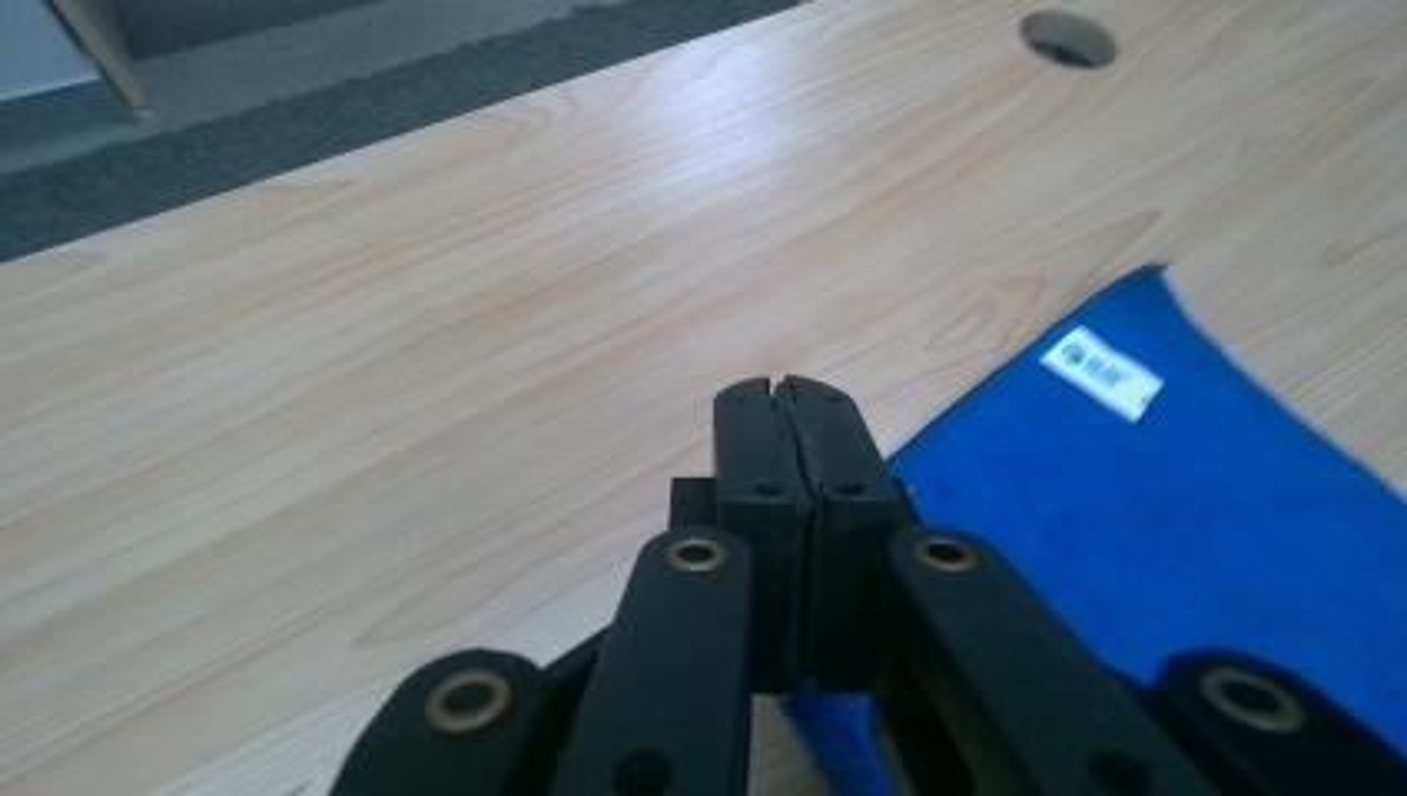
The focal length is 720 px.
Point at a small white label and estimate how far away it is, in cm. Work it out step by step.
Location: (1083, 359)
Opposite edges: (1059, 344), (1151, 403)
Apparent span = √((1151 - 1059)² + (403 - 344)²) = 109 px
Physical span ≈ 3.5 cm
Depth = focal length · physical span / apparent span = 720 · 3.5 / 109 = 23.1 cm
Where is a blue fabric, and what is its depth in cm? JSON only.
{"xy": [1199, 532], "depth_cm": 21.6}
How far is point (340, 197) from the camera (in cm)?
26.7
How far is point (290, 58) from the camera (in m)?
1.21
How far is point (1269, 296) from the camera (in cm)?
27.2
